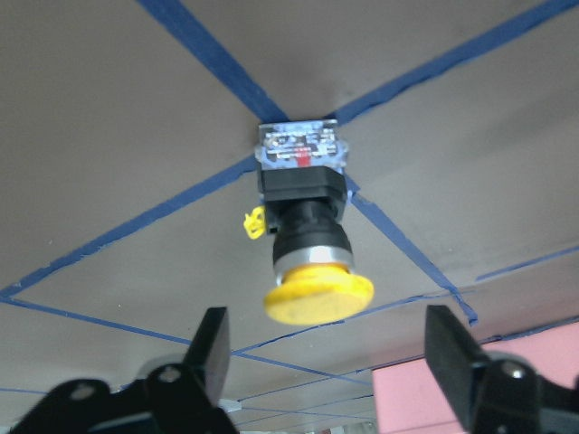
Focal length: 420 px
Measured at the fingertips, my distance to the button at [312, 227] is 1.5 inches.
